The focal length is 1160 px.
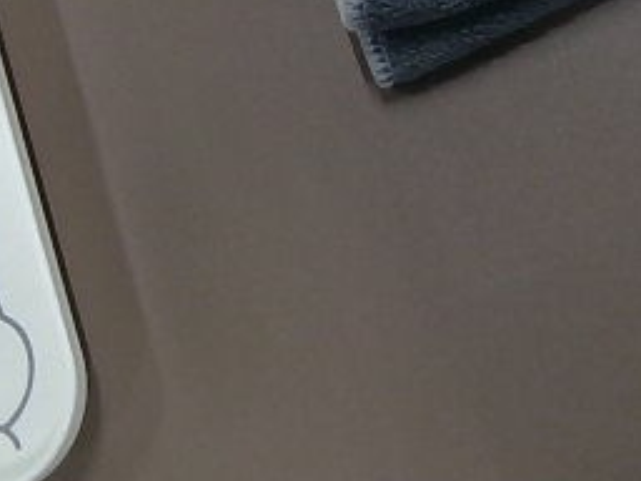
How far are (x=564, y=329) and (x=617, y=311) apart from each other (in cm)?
1.5

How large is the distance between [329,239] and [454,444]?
2.80 inches

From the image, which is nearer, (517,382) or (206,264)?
(517,382)

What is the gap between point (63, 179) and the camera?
0.384 meters

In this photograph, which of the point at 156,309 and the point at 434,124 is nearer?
the point at 434,124

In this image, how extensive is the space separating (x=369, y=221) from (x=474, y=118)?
1.69 inches

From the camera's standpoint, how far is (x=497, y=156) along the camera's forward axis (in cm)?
32.8

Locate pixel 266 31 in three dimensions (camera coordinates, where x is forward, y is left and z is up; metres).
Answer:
(0.362, 0.016, 0.065)

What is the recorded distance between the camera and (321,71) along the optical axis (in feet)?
1.159

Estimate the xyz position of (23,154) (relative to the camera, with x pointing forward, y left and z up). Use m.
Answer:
(0.383, 0.095, 0.028)

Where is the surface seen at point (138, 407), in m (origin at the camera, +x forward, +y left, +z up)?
(0.363, 0.056, -0.052)

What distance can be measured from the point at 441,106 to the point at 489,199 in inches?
1.24

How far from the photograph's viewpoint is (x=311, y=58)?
0.355 m

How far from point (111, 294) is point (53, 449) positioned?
0.051m

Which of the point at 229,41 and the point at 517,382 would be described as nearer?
the point at 517,382

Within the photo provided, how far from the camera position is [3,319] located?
383 millimetres

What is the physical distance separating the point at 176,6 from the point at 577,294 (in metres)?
0.159

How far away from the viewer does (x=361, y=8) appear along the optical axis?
321 mm

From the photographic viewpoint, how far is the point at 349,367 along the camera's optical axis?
338 mm

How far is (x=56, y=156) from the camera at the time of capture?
38.6cm

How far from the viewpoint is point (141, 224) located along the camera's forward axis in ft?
1.215
